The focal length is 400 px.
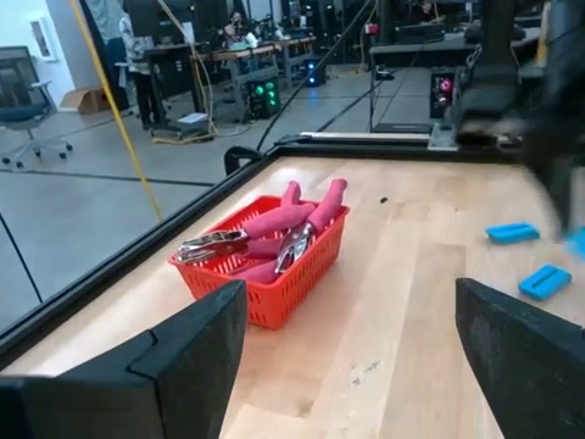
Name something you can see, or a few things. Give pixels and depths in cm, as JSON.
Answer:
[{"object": "pink-handled tools", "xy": [271, 229], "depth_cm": 36.2}]

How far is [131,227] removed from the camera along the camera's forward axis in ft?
8.492

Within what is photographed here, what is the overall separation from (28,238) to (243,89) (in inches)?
113.68

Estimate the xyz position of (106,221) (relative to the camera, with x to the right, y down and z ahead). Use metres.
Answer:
(-1.251, 0.014, 2.712)

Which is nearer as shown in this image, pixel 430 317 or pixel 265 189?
pixel 430 317

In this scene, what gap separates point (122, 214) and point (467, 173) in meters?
2.659

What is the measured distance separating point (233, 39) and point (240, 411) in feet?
15.680

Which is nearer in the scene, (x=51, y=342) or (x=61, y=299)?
(x=51, y=342)

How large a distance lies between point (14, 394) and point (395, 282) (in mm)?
361

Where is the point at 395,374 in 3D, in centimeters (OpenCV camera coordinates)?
(7.4, 11.1, 27.6)

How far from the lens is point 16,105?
460.9 cm

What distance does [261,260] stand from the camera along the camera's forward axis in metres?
0.372

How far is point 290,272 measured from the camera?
1.045ft

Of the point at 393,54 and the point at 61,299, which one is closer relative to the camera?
the point at 61,299

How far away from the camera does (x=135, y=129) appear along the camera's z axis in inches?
193.54

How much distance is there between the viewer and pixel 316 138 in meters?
0.803

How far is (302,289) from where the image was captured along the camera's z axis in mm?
354

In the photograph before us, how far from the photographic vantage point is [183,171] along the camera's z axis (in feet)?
11.438
